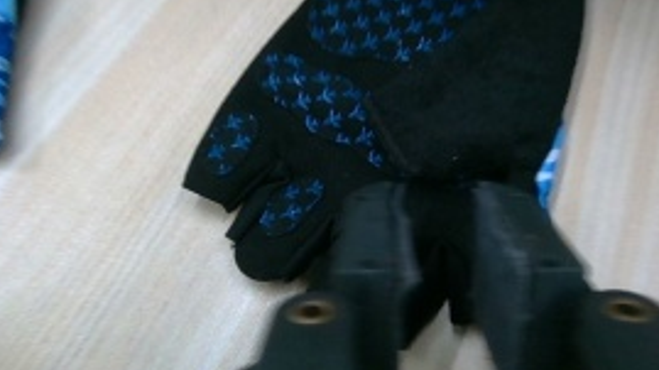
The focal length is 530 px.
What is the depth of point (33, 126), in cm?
15.8
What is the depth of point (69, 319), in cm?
12.9
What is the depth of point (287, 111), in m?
0.142
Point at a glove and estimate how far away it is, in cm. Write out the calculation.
Position in the image: (378, 64)
Endpoints: (196, 152), (578, 13)
Size in the image = sqrt((578 - 196)^2 + (152 - 13)^2) = 407 px
Real size: about 11.4 cm
Distance from the camera = focal length * real size / size in the image = 530 * 11.4 / 407 = 14.8 cm
